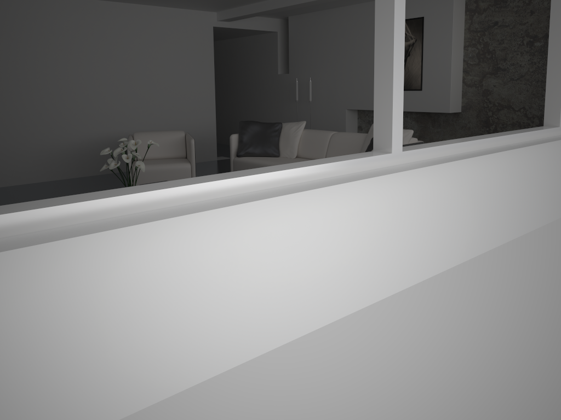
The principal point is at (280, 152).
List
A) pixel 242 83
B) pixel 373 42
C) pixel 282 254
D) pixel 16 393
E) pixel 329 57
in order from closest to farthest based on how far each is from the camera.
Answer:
1. pixel 16 393
2. pixel 282 254
3. pixel 373 42
4. pixel 329 57
5. pixel 242 83

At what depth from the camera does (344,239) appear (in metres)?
2.56

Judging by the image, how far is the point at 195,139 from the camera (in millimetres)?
8045

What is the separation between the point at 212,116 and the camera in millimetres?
8216

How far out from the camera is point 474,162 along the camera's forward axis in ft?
11.0

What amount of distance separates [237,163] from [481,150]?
367 cm

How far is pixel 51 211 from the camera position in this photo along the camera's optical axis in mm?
1298

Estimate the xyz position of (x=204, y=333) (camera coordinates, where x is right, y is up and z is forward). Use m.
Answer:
(-0.32, -0.77, 2.04)

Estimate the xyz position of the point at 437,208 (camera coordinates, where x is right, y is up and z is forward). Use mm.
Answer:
(1013, -361, 3113)

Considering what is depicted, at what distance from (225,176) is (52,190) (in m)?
5.12

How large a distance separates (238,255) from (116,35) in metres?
5.82

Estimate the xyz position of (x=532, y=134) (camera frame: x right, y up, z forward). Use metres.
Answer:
(1.66, 0.12, 3.19)

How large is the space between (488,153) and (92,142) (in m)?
5.81

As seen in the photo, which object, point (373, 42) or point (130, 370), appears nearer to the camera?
point (130, 370)

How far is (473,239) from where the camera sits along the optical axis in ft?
11.3

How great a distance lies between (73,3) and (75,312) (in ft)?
19.6

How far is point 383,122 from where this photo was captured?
2254mm

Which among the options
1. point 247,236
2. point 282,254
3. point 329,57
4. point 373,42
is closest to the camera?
point 247,236

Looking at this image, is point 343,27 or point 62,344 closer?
point 62,344

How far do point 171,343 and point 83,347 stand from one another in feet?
1.16

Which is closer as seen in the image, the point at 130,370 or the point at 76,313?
the point at 76,313

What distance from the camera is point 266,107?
30.9 feet

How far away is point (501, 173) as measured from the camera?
3641 millimetres
